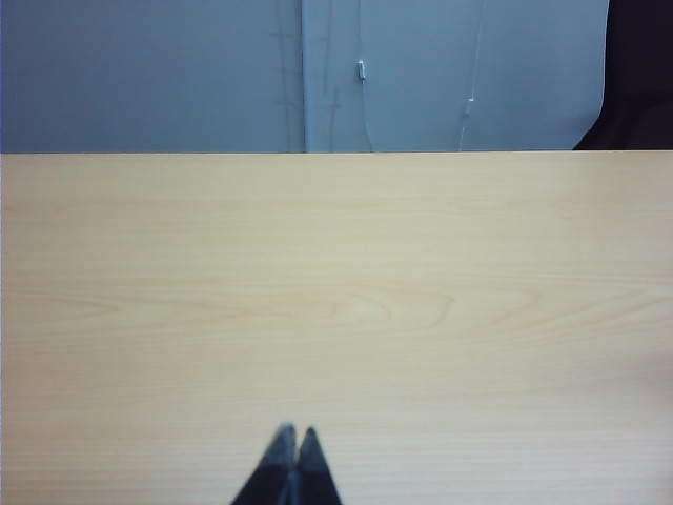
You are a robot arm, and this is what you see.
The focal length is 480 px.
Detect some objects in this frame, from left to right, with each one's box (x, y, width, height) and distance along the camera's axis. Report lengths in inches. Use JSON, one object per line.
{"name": "white inline cord switch", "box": [356, 59, 11, 23], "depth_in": 73.2}
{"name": "black office chair", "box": [575, 0, 98, 150], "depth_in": 57.8}

